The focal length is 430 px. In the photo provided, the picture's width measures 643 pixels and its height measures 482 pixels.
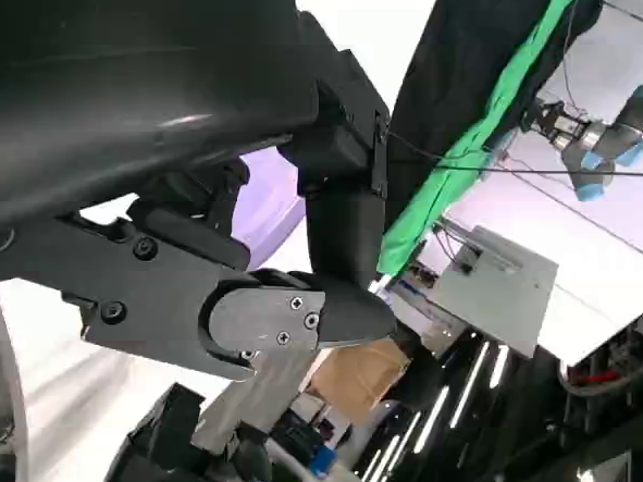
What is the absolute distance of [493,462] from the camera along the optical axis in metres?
4.566

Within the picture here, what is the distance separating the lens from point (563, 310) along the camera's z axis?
2.172 meters

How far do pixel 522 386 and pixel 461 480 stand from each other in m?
1.321

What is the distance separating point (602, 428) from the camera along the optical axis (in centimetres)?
398.4

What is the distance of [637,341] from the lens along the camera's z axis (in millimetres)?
3931

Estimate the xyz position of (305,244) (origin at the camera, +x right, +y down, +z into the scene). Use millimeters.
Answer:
(-25, 5, 658)

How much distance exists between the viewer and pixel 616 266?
1956 millimetres

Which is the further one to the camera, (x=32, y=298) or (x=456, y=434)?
(x=456, y=434)

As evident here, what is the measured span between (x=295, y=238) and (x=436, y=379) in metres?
2.112

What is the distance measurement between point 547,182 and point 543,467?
3.357 meters

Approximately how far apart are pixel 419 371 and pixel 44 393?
231.6 centimetres

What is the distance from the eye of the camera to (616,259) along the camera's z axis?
1945 mm

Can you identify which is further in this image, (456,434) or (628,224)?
(456,434)

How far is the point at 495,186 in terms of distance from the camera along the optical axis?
2.092 meters

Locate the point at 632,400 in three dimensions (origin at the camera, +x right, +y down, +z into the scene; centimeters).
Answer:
(275.5, 142.4, 373.5)

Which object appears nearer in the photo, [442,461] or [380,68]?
[380,68]

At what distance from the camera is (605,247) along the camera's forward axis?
6.391 feet

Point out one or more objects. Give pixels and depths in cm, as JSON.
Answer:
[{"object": "plate", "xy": [271, 198], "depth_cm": 42.9}]
